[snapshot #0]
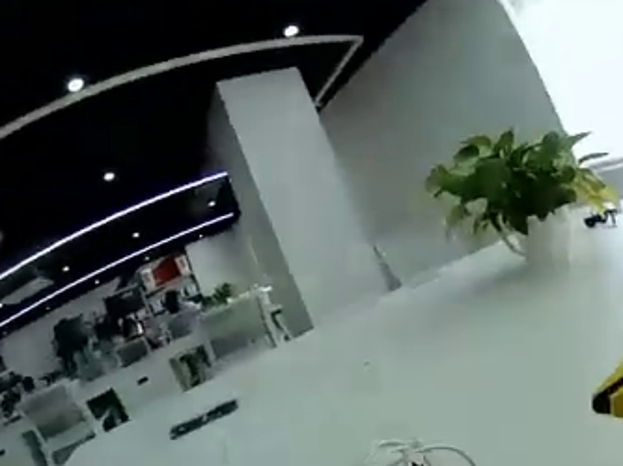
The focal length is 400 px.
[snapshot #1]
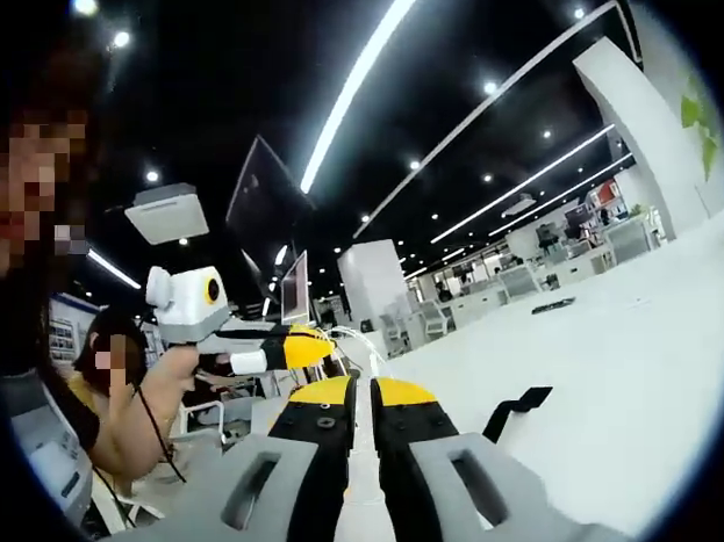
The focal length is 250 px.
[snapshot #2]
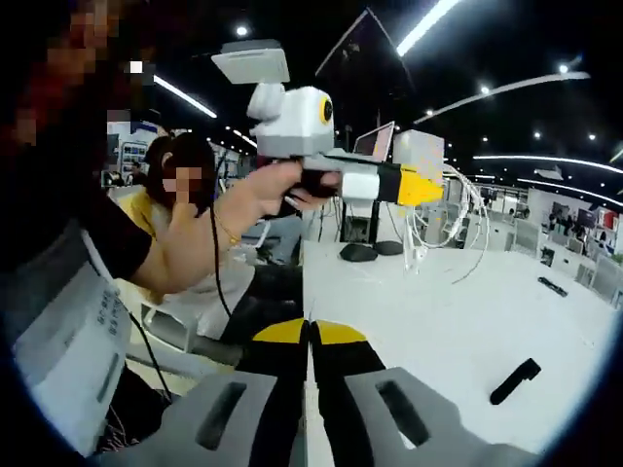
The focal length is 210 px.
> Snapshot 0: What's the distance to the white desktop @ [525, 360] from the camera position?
0.42 metres
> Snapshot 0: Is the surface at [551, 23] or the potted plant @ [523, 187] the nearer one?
The potted plant @ [523, 187]
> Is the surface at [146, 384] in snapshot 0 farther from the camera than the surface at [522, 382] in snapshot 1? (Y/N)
Y
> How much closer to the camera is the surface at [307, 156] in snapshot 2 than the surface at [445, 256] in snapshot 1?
5.44 metres
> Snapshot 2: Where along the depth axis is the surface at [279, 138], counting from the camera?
0.17 metres
